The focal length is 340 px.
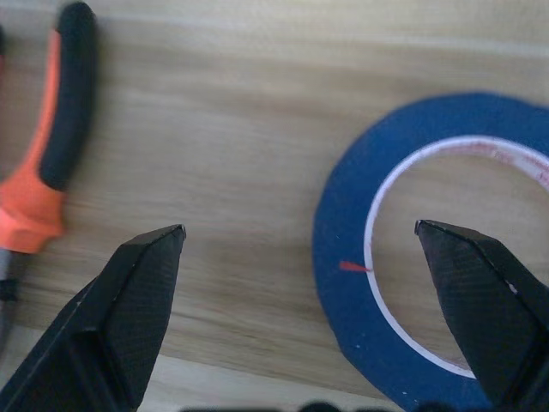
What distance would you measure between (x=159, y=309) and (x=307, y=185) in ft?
0.241

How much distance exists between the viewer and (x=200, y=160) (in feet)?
0.448

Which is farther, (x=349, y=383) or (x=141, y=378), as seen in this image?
(x=349, y=383)

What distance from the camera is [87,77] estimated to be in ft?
0.453

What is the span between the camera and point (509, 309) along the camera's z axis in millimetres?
64

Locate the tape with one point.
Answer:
[412, 249]

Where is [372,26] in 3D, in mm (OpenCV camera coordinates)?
(44, -78, 145)

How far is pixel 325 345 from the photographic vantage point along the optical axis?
0.123 m

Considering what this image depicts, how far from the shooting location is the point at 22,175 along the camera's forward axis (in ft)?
0.399

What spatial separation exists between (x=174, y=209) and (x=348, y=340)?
80mm

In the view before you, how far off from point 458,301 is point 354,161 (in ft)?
0.195

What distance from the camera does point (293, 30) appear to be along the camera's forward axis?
0.479 ft

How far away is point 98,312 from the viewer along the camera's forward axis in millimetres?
61

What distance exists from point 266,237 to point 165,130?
0.200 feet

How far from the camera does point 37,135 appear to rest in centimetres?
12.8

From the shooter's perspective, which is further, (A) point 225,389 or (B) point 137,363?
(A) point 225,389

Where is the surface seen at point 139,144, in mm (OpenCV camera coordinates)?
(-54, -26, 139)
